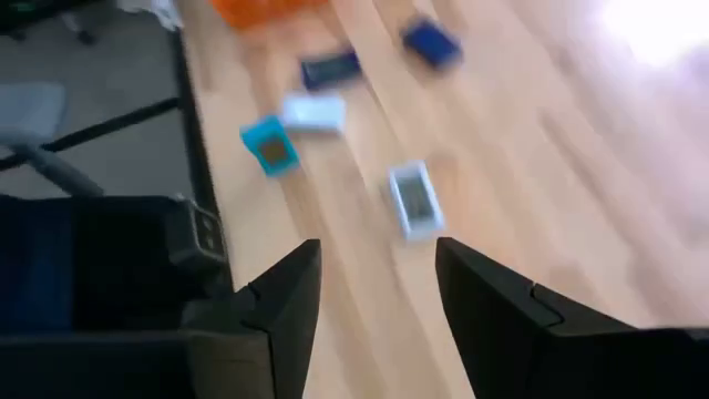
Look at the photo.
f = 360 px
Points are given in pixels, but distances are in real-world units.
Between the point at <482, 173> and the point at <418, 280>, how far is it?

121 mm

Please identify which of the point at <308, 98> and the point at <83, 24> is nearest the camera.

The point at <308, 98>

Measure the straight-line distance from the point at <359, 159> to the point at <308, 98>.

83 mm

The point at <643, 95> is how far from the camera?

357 mm

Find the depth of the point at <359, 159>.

352 mm

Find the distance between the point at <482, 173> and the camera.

348 mm

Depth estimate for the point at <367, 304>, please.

315 mm

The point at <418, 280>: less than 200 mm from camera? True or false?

False

